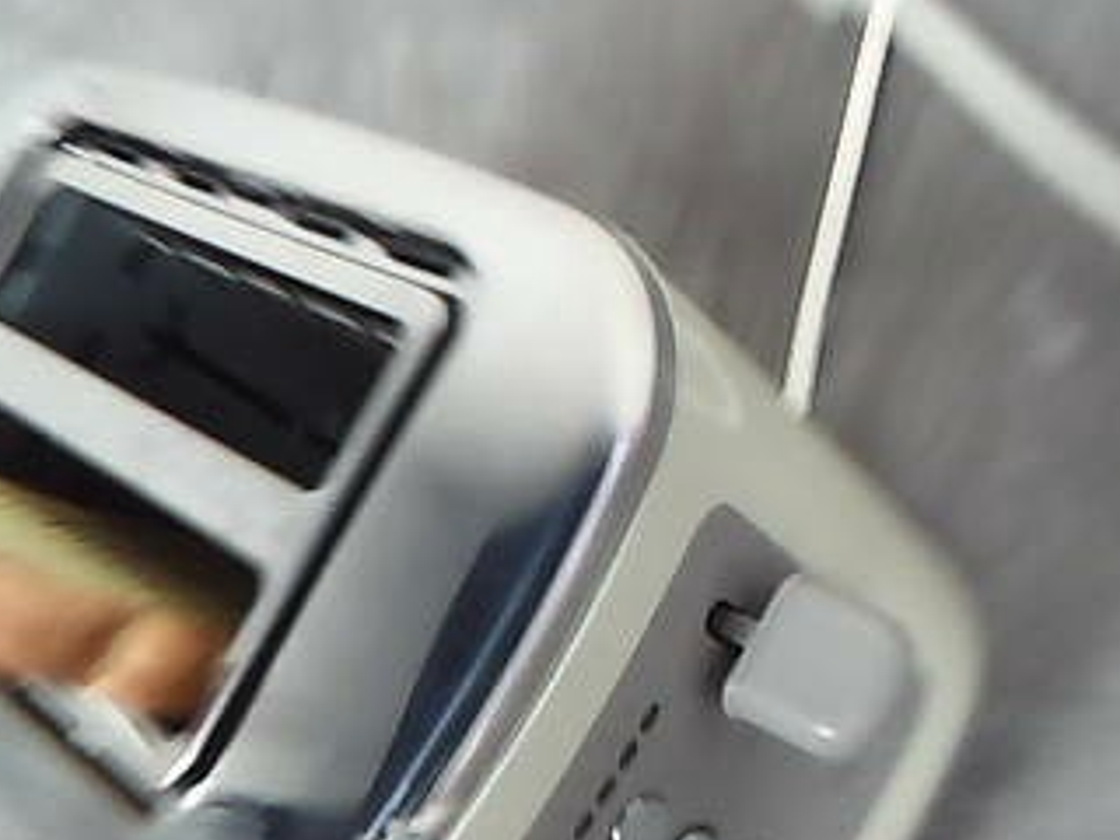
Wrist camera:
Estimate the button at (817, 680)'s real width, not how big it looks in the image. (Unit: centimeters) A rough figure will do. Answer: 3 centimetres
